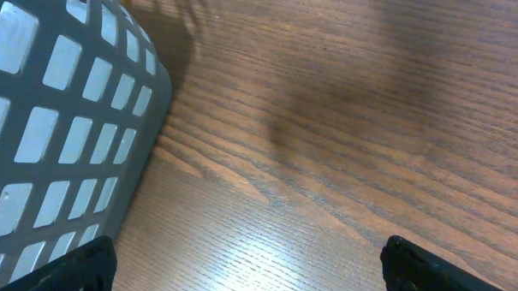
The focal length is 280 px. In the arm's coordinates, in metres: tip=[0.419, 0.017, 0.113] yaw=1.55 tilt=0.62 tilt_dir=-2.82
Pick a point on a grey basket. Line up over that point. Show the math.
Grey basket: at (71, 86)
Spot straight below the gripper: (279, 218)
Gap right in the image ≈ -0.080 m
Gap up in the image ≈ 0.066 m
Image right, in the arm's axes = (cos(yaw), sin(yaw)) = (cos(1.55), sin(1.55)) = (0.021, 1.000)
Image up, in the arm's axes = (-sin(yaw), cos(yaw)) = (-1.000, 0.021)
Move = gap right × image right + gap up × image up = -0.080 × (0.021, 1.000) + 0.066 × (-1.000, 0.021) = (-0.068, -0.079) m
Goal = tip + move = (0.419, 0.017) + (-0.068, -0.079) = (0.351, -0.062) m
Length of the move = √((-0.068)² + (-0.079)²) = 0.104 m
Lined up to begin with (within 0.02 m)? 0.104 ≥ 0.02, so no
